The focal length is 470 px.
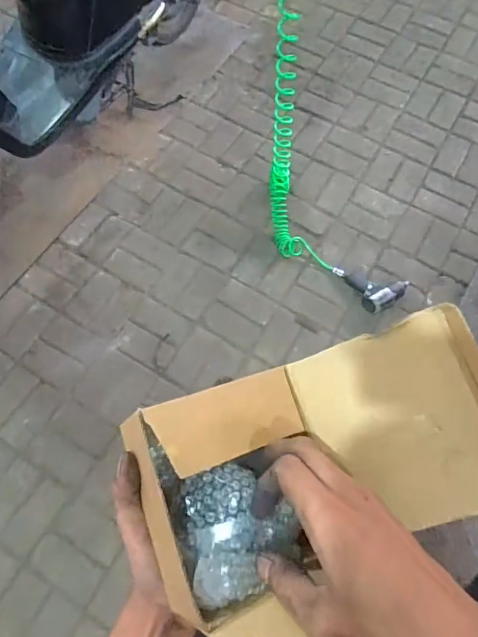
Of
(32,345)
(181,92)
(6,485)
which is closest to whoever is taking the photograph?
(6,485)

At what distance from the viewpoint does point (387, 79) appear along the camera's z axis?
2077 millimetres

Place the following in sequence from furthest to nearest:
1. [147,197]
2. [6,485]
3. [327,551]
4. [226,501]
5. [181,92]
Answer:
[181,92]
[147,197]
[6,485]
[226,501]
[327,551]

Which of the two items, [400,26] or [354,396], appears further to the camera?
[400,26]

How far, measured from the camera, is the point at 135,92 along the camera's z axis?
6.424 feet

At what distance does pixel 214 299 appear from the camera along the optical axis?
1.638 meters

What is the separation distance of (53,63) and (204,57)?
79.5 centimetres

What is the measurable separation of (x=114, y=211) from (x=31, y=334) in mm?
555

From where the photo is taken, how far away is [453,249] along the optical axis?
69.80 inches

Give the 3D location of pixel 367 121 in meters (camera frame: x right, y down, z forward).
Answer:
(0.549, -0.843, 2.001)

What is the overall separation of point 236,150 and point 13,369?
1203mm

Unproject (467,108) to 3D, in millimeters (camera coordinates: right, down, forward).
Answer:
(988, -906, 2023)

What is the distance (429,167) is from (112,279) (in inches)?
51.86

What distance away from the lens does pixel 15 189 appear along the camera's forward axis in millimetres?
1811

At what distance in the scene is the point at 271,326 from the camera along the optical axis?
163.9 centimetres

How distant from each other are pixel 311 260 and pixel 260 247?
19.8 centimetres

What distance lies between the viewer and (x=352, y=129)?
6.492 ft

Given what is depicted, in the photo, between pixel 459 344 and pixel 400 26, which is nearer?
pixel 459 344

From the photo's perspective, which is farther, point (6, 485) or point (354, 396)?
point (6, 485)

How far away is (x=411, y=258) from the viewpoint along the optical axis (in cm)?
171.6

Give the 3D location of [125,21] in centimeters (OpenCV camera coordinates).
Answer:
(-39.2, -102.5, 161.7)

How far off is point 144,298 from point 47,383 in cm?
42.7

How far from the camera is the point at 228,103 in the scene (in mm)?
2040
